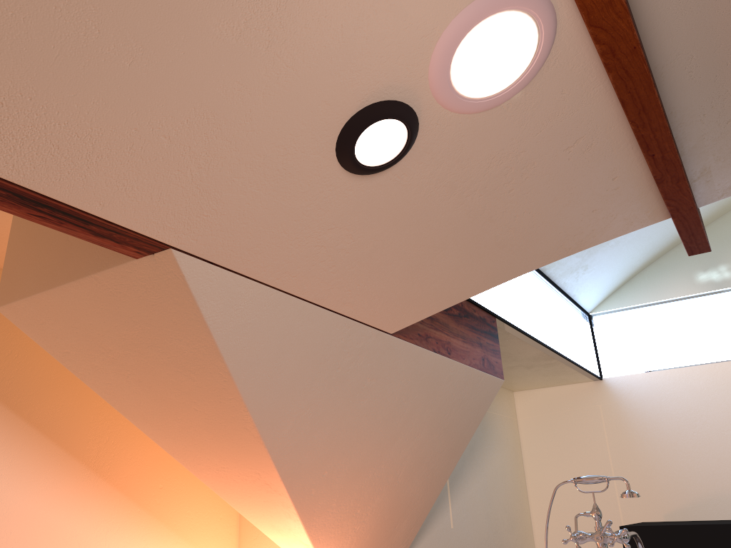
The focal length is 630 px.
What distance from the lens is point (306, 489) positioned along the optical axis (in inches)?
98.0

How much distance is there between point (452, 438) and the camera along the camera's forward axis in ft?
10.7

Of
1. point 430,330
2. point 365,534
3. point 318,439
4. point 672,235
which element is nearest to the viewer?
point 318,439

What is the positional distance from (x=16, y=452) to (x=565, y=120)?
2343 mm

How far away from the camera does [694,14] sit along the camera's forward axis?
179 centimetres

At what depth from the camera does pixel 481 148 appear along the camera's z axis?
1863mm

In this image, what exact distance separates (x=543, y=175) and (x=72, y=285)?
150cm

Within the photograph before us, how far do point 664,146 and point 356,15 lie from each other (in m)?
1.30

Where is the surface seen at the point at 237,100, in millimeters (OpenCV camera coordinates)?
(-279, -432, 1376)

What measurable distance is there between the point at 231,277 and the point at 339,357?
0.64 meters

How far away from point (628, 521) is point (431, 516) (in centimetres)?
204

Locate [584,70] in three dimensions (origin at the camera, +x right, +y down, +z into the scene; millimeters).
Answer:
(618, -647, 1786)

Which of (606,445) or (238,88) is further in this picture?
(606,445)

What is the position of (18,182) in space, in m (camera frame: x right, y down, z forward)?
(-0.69, -0.23, 1.27)

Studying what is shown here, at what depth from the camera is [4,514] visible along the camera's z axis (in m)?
2.39

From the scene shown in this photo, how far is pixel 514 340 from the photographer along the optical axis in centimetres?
406

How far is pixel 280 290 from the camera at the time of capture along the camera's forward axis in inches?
75.7

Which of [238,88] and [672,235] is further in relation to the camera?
[672,235]

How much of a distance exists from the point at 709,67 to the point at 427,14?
3.68ft

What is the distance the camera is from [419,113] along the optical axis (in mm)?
1649

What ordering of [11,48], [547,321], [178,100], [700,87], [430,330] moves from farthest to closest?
[547,321], [430,330], [700,87], [178,100], [11,48]

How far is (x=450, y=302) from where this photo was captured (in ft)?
8.13
